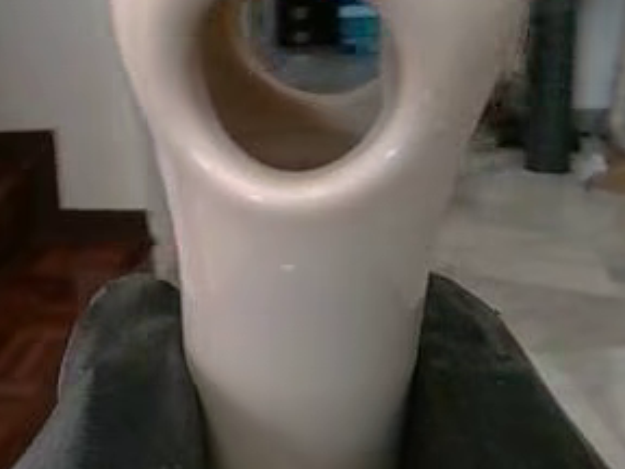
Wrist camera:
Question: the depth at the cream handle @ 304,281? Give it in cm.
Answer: 6.5 cm from the camera.

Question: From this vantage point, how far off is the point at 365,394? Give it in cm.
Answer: The point at 365,394 sits about 7.2 cm away.

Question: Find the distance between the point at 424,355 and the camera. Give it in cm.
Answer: Approximately 8.0 cm.

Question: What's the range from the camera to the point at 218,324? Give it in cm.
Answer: It's 7.0 cm away.

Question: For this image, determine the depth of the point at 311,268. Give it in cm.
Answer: Depth: 6.5 cm.

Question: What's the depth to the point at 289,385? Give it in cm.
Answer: It's about 7.0 cm away.

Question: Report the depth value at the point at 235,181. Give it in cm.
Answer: The point at 235,181 sits about 6.4 cm away.

